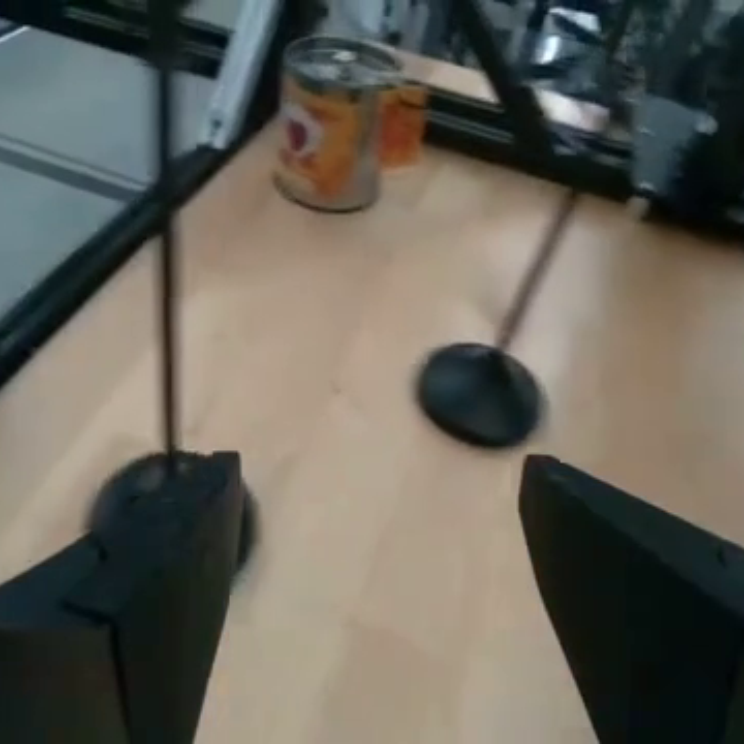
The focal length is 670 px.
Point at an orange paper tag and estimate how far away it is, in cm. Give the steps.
Pixel: (404, 102)
Edge pixels: (404, 85), (404, 166)
Span in pixels = 166 - 85 = 81 px
Physical span ~ 4.9 cm
Depth = focal length * physical span / span in pixels = 670 * 4.9 / 81 = 40.5 cm
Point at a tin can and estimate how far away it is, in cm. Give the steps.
Pixel: (339, 73)
Edge pixels: (332, 209), (344, 40)
Span in pixels = sqrt((344 - 332)**2 + (209 - 40)**2) = 169 px
Physical span ~ 10.7 cm
Depth = focal length * physical span / span in pixels = 670 * 10.7 / 169 = 42.4 cm
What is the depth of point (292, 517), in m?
0.29
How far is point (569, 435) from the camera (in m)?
0.34
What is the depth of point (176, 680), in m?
0.08
